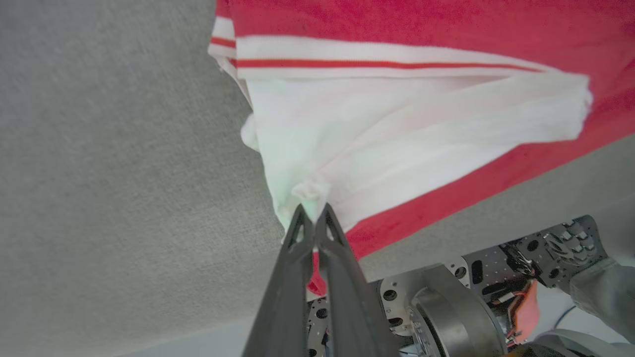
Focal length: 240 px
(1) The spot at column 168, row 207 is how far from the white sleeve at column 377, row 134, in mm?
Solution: Roughly 147 mm in a straight line.
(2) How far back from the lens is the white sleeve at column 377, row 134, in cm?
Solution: 14.3 cm from the camera.
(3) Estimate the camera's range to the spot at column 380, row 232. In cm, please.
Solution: 18.6 cm.
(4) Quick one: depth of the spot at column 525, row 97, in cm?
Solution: It's roughly 14.5 cm from the lens.
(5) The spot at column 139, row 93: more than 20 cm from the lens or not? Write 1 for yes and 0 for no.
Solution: 0
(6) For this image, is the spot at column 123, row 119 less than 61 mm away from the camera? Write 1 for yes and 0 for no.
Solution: 0
